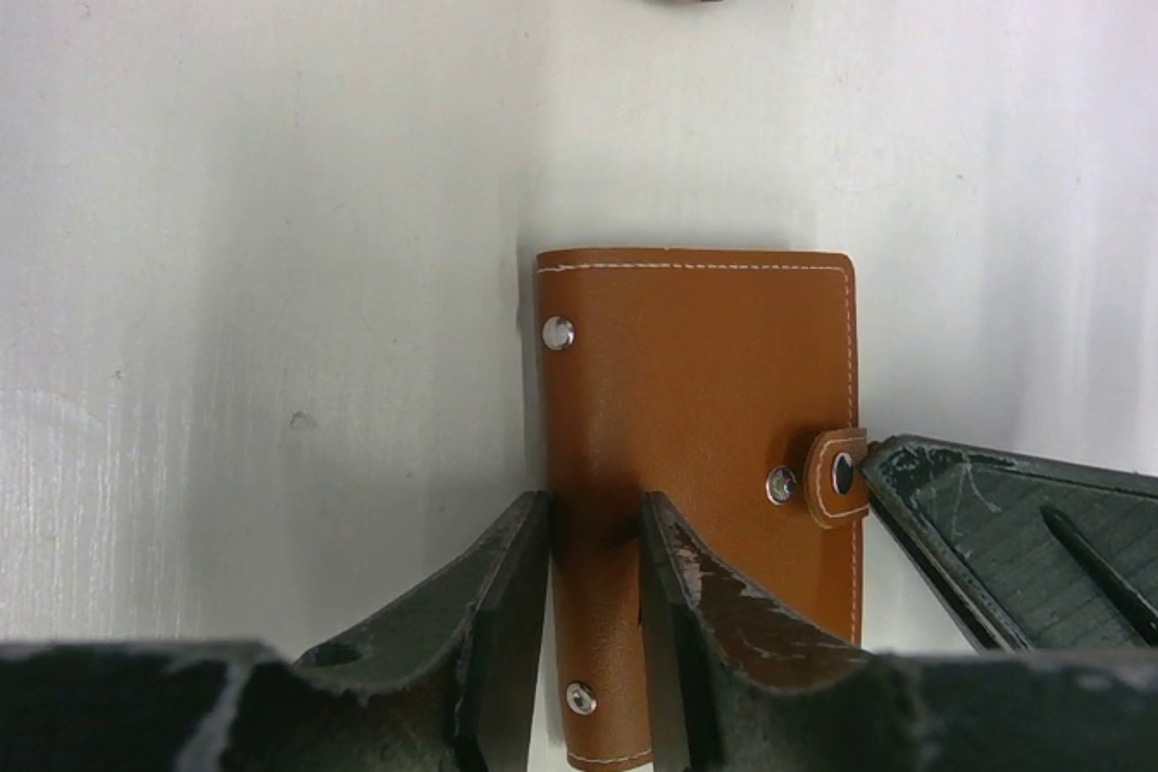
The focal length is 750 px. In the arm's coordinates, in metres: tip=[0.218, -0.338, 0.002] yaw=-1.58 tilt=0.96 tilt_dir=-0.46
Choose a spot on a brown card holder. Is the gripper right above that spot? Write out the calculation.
Brown card holder: at (698, 336)
Where the gripper would land: (586, 508)
Offset right in the picture: about 0.021 m
Offset up in the picture: about 0.034 m
Picture right, in the arm's axes = (cos(yaw), sin(yaw)) = (cos(-1.58), sin(-1.58)) = (-0.009, -1.000)
Picture up, in the arm's axes = (-sin(yaw), cos(yaw)) = (1.000, -0.009)
Move = offset right * picture right + offset up * picture up = 0.021 * (-0.009, -1.000) + 0.034 * (1.000, -0.009) = (0.034, -0.021) m
New position = tip + move = (0.218, -0.338) + (0.034, -0.021) = (0.252, -0.359) m
Length of the move = sqrt(0.034^2 + (-0.021)^2) = 0.040 m
Lined up (within 0.02 m)? 0.040 >= 0.02, so no
